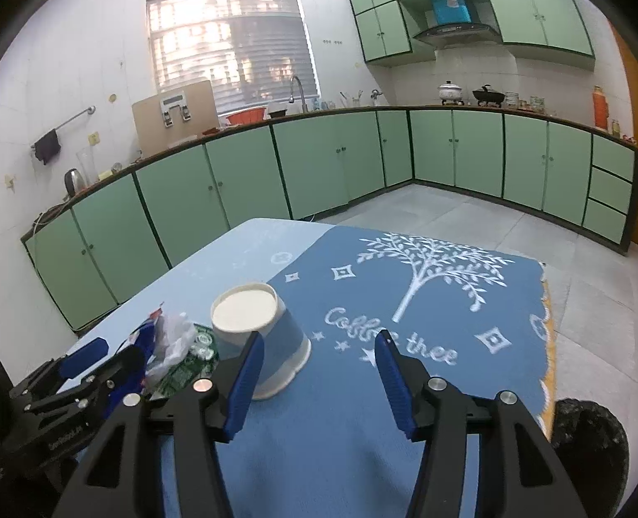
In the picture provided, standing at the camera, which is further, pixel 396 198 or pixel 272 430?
pixel 396 198

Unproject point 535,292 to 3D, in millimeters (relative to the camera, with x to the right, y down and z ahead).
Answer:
(247, 34, 210)

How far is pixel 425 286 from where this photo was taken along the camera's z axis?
25.9 cm

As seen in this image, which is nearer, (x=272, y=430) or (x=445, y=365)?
(x=272, y=430)

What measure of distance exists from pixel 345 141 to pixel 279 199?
0.689 meters

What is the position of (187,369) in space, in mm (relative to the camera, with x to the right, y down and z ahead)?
(-103, 86, 166)

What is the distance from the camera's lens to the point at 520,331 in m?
0.174

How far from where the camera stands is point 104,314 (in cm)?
116.9

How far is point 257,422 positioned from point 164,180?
4.746 ft

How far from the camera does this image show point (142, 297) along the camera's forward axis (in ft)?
1.150

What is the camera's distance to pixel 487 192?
172.3cm

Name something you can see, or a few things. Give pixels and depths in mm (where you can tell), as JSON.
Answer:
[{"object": "upturned blue paper cup", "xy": [283, 344], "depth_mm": 178}, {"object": "cloth", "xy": [443, 319], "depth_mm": 213}, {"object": "black bag", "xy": [588, 444]}]

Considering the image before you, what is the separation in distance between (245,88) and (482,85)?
2.177 meters

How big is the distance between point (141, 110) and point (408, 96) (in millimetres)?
2687

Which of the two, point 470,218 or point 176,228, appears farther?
point 470,218

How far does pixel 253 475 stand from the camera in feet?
0.396

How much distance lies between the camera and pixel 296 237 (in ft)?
1.389

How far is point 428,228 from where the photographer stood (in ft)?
4.878
